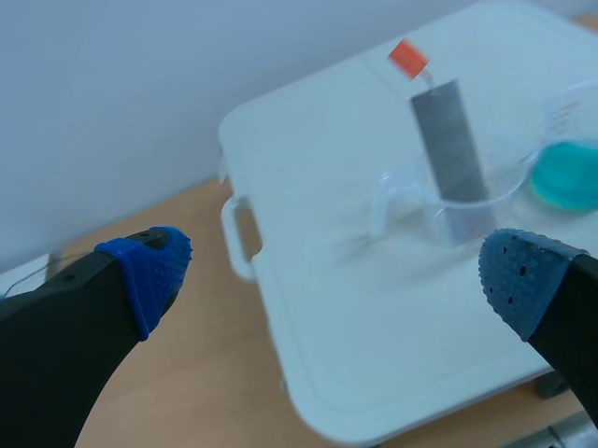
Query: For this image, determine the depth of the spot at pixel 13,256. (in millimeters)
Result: 884 mm
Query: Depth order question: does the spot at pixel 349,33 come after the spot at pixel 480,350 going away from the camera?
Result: yep
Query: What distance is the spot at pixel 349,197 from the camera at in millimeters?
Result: 459 mm
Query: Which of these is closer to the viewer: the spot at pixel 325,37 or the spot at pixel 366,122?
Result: the spot at pixel 366,122
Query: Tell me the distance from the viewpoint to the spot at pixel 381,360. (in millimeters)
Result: 330 mm
